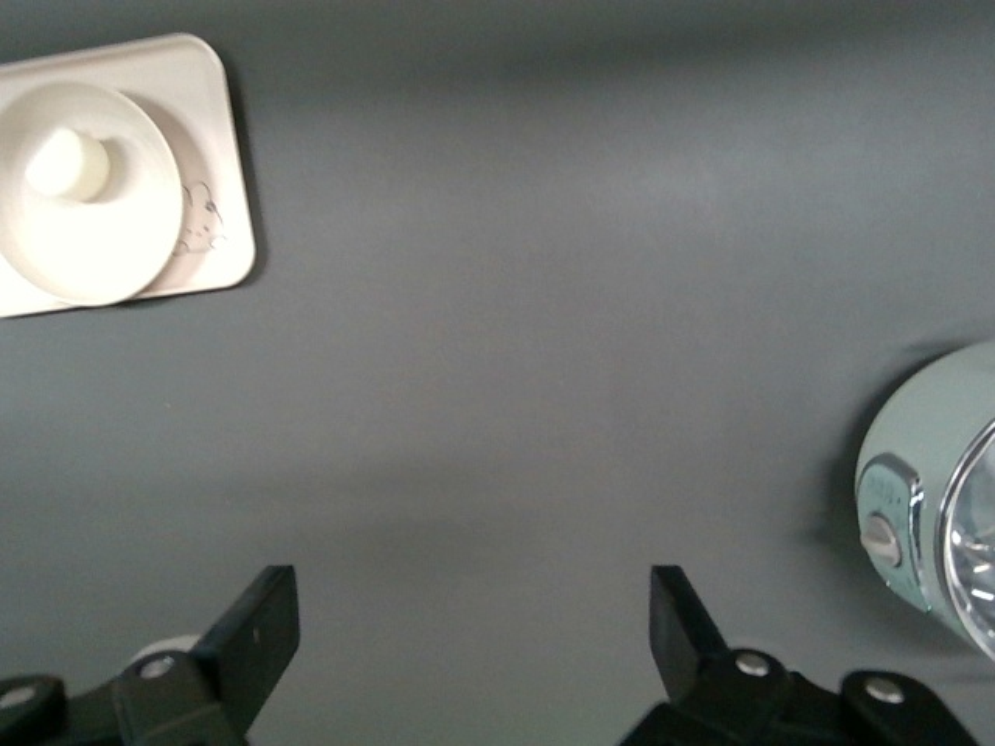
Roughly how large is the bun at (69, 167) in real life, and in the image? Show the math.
Physical size ≈ 6.1 cm
Edges: (57, 199), (82, 134)
Size in pixels = √((82 - 57)² + (199 - 134)²) = 70 px
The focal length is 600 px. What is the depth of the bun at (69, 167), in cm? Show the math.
Depth = focal length · physical size / size in pixels = 600 · 6.1 / 70 = 52.3 cm
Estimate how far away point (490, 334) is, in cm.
54.9
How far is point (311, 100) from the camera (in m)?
0.53
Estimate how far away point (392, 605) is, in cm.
60.1
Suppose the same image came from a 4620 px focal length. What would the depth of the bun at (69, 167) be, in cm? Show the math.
Depth = focal length · physical size / size in pixels = 4620 · 6.1 / 70 = 402.6 cm
